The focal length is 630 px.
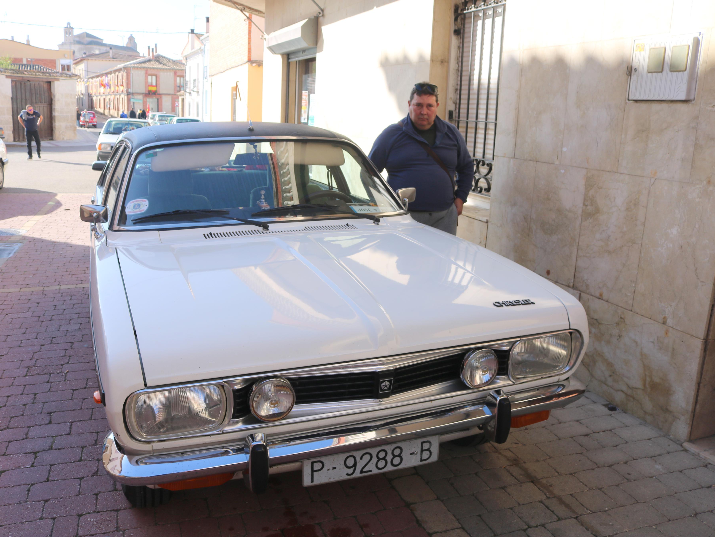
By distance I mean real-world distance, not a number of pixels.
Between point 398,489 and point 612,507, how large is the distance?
107 centimetres

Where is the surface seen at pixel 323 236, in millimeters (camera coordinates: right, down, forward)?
(-196, -186, 3575)

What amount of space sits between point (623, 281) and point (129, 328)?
10.6ft

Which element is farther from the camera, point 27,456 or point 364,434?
point 27,456

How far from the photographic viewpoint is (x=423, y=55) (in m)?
7.10

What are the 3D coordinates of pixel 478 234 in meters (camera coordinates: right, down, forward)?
(1.18, -0.33, 6.11)

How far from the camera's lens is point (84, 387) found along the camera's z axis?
4.18m

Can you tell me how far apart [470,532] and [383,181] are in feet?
7.53

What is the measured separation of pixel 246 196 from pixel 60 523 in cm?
195

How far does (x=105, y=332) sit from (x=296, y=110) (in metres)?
10.6

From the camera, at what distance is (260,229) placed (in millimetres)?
3578

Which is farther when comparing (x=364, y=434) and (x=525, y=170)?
(x=525, y=170)

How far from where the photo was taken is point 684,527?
302 cm

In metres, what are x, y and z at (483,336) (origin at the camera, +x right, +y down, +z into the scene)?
(0.53, 0.29, 2.66)

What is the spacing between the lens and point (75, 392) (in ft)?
13.5

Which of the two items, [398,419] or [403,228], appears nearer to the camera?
[398,419]

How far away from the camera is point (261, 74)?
939 inches

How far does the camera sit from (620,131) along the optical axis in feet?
13.7

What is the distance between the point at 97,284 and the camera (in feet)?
9.51

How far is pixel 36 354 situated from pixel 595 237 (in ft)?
13.8

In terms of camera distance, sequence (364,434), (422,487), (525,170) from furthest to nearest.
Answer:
1. (525,170)
2. (422,487)
3. (364,434)

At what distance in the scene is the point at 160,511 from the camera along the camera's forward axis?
2947 mm

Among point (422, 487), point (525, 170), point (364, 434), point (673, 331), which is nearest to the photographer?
point (364, 434)
